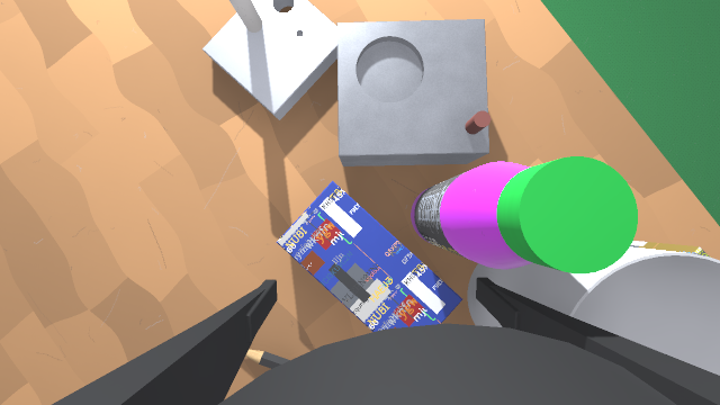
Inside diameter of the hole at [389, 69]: 4.1 centimetres
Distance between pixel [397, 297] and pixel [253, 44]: 19.4 centimetres
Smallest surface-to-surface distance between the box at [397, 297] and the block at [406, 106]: 1.4 centimetres
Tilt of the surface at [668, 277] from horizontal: 88 deg
